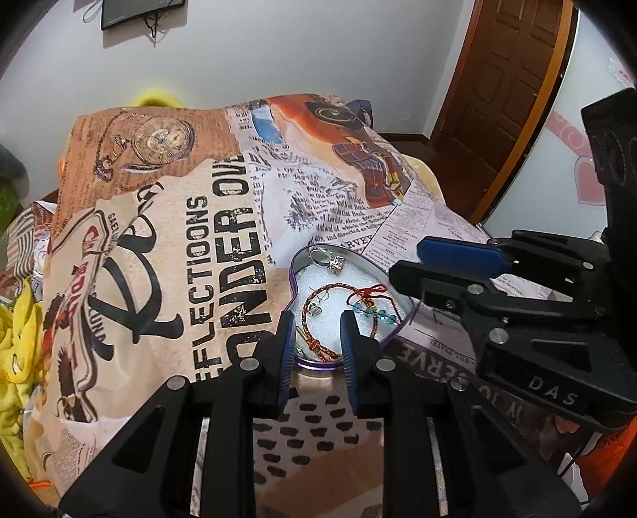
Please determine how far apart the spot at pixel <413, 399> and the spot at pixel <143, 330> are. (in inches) 7.4 inches
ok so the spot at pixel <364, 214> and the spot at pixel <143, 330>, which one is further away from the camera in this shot The spot at pixel <364, 214>
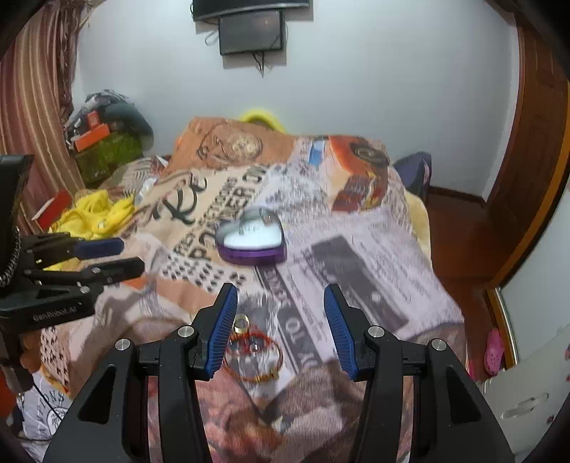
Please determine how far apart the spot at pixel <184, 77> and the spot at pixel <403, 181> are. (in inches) 65.3 inches
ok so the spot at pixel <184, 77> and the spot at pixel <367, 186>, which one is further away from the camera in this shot The spot at pixel <184, 77>
